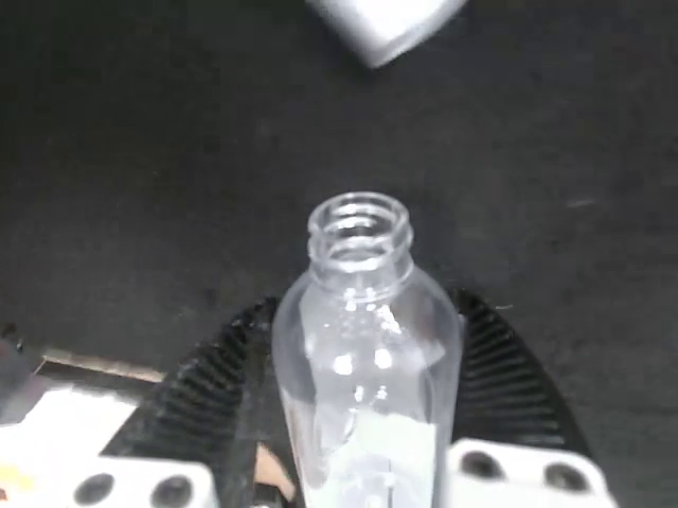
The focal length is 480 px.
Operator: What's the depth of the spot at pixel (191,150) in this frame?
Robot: 10.8 cm
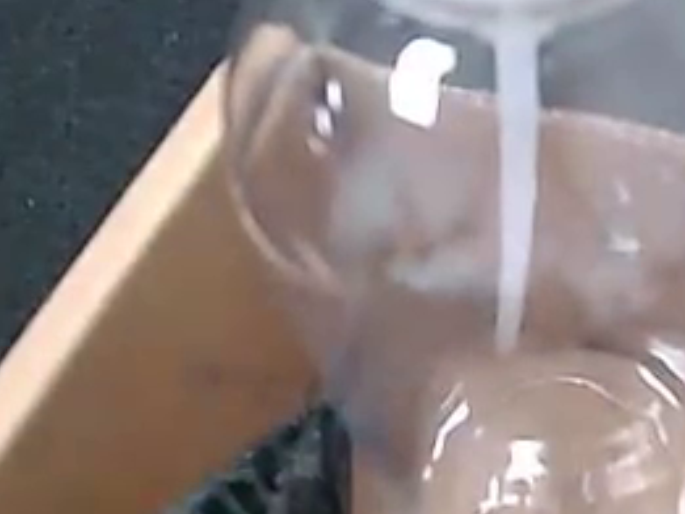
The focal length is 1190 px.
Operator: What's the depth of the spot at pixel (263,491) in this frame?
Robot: 11.3 cm
